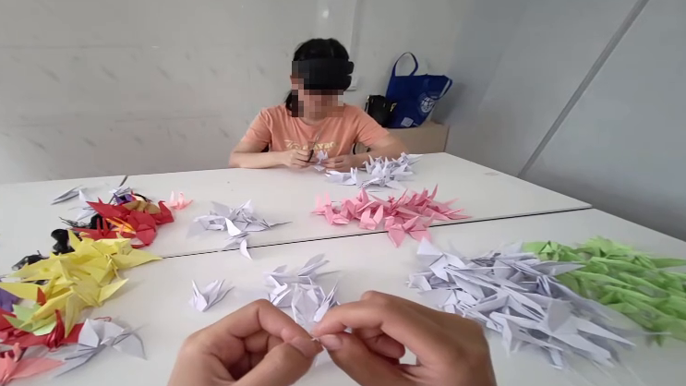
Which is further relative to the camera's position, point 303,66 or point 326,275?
point 303,66

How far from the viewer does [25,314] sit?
0.313 meters

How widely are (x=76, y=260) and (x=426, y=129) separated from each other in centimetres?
221.6

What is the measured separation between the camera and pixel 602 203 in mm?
1667

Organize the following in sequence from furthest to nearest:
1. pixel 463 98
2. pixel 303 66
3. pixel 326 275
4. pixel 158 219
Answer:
pixel 463 98 > pixel 303 66 > pixel 158 219 > pixel 326 275

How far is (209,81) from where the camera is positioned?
1.849 meters

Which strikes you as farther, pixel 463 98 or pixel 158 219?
pixel 463 98

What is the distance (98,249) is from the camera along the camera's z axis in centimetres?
45.3

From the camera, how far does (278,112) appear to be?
3.919 ft

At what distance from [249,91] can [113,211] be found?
164.7cm

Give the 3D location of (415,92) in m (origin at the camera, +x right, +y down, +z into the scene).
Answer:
(0.384, -0.733, 2.020)

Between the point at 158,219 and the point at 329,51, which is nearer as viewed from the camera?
the point at 158,219

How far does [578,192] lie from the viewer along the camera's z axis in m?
1.685

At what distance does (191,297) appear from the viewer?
39.7 cm

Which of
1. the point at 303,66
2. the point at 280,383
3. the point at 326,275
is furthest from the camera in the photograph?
the point at 303,66

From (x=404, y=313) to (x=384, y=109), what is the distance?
2.170 metres

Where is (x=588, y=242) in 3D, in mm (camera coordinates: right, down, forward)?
(490, 143, 681)

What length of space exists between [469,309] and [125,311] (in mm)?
513

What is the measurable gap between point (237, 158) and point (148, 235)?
0.638 m

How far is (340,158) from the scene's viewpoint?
106.3 centimetres

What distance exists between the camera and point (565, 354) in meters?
0.372

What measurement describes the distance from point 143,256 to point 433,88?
1.969 metres

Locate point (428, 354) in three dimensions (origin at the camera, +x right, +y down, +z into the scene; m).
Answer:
(0.038, 0.093, 0.120)
